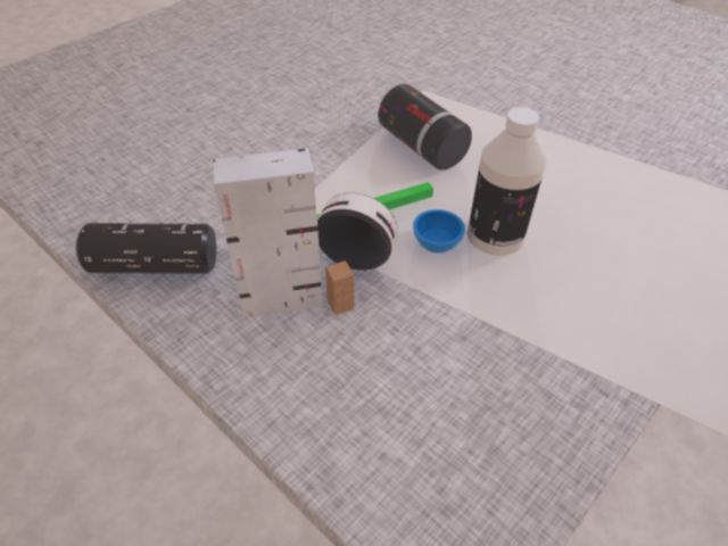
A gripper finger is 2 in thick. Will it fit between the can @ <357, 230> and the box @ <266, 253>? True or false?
False.
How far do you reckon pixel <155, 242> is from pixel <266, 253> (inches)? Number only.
6
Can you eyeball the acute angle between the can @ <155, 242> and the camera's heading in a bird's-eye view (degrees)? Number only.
90
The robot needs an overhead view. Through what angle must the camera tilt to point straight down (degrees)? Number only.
43
